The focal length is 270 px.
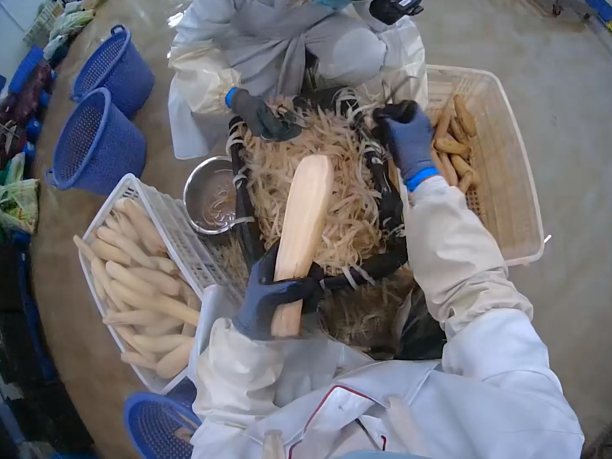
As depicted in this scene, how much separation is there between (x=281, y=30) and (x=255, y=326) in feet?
2.28

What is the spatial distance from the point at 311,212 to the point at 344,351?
1.362ft

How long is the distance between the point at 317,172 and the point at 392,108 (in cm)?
17.6

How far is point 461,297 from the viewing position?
27.9cm

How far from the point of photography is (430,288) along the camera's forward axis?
0.33 metres

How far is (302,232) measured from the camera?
34.6 centimetres

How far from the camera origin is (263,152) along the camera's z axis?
67.7 cm

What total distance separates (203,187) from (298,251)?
731 millimetres

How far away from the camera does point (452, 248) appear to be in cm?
30.1

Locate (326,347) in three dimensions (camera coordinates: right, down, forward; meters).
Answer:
(0.042, 0.282, 0.586)

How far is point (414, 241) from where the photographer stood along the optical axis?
1.161ft

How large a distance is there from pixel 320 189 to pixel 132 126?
4.065 ft

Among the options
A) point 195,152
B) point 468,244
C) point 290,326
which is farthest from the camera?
point 195,152

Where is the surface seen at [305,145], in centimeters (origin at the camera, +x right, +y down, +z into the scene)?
(-0.4, -22.5, 68.6)

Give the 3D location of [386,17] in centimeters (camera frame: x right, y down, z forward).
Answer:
(11.0, -31.9, 28.8)

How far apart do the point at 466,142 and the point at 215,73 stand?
2.888ft

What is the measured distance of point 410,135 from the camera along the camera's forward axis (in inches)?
13.28

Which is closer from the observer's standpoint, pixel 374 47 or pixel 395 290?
pixel 374 47

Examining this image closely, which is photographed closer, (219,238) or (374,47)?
(374,47)

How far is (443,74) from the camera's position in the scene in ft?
2.02

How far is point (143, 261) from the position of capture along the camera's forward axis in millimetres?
638

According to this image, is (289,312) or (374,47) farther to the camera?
(374,47)

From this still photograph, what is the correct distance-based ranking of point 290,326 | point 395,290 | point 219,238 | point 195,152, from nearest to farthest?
point 290,326
point 195,152
point 395,290
point 219,238
